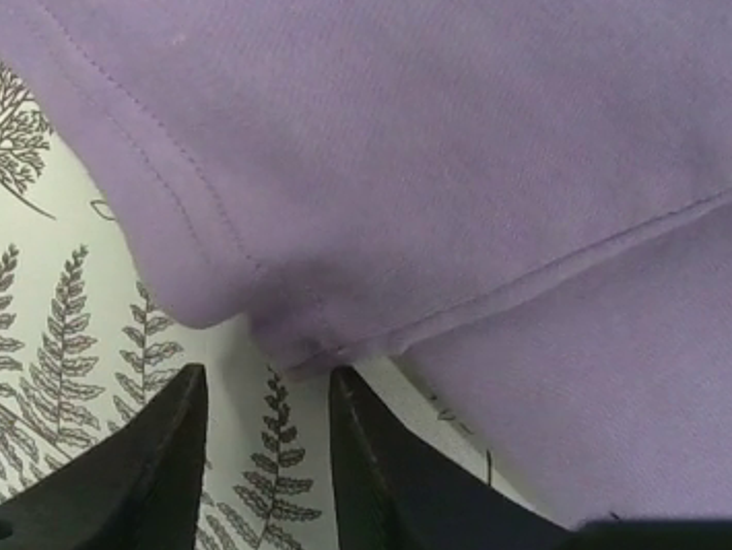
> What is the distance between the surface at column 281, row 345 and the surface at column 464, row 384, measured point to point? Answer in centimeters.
3.3 cm
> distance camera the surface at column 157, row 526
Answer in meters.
0.087 m
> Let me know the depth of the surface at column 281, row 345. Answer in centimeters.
14.5 cm
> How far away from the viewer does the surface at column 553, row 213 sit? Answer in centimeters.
12.5 cm
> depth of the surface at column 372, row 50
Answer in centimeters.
12.8 cm
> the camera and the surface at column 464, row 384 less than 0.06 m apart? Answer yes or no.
no
